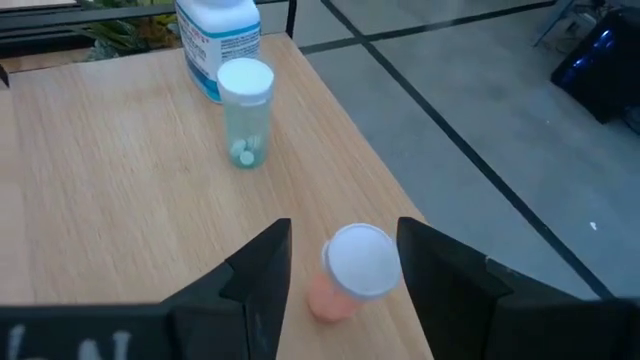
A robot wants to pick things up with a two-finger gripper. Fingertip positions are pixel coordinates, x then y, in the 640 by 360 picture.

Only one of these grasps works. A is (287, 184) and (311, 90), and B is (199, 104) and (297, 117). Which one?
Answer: B

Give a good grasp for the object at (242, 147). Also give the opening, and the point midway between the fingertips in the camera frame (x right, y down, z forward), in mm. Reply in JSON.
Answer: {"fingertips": [[200, 120], [291, 120]], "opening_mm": 49, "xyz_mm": [-39, -31, 176]}

